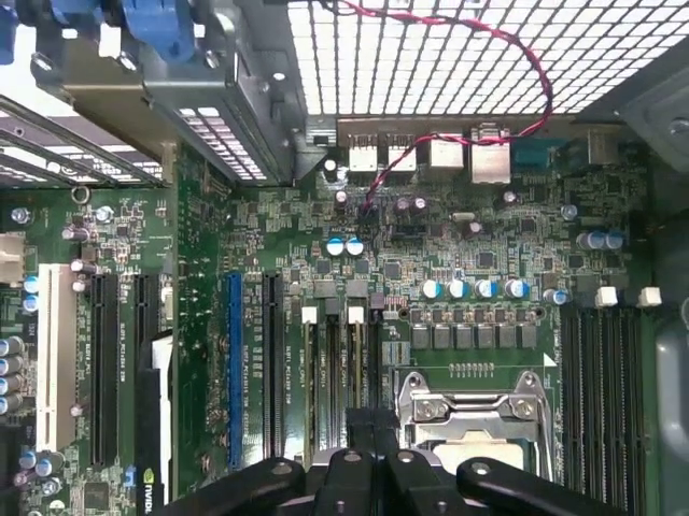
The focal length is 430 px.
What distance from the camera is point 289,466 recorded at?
0.10m

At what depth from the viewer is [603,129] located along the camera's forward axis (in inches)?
7.33

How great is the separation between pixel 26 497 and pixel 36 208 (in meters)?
0.14

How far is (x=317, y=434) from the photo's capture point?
20.4 cm

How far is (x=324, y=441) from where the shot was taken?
20.0cm

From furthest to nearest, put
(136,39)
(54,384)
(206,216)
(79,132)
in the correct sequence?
(54,384) → (206,216) → (79,132) → (136,39)

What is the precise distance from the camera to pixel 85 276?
0.667 ft

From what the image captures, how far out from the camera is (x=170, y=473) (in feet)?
0.45

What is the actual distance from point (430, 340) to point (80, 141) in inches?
6.55

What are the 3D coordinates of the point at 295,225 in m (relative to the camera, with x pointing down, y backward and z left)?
(-0.019, -0.210, 0.023)

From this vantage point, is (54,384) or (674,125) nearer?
(674,125)

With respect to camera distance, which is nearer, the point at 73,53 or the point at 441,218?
the point at 73,53

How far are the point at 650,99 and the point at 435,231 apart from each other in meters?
0.10

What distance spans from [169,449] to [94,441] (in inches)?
3.55

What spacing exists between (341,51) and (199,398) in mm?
127

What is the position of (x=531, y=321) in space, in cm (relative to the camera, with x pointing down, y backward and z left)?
(2.8, -20.7, -9.2)

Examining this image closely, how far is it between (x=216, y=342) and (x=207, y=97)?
103 millimetres

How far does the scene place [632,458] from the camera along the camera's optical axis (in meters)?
0.20

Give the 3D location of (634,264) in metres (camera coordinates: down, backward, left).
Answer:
(0.000, -0.209, -0.145)

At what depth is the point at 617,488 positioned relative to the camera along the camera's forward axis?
0.663 ft

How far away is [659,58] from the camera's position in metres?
0.13

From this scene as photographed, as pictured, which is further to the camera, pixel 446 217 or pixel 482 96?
pixel 446 217

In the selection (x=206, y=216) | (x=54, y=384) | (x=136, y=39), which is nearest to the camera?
(x=136, y=39)
